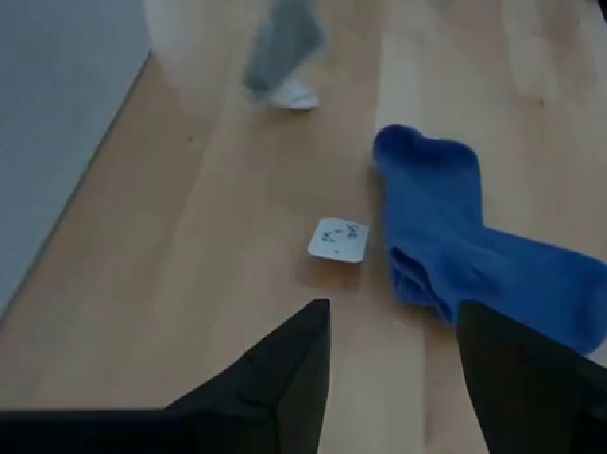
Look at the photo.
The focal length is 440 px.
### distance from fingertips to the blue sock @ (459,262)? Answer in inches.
roughly 7.2 inches

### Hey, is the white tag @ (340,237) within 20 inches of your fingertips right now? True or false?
true

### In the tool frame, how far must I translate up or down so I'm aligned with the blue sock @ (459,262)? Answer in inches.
down: 2.0 inches

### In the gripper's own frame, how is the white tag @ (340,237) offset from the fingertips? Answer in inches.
left: 0.9 inches, down: 1.5 inches, forward: 7.0 inches

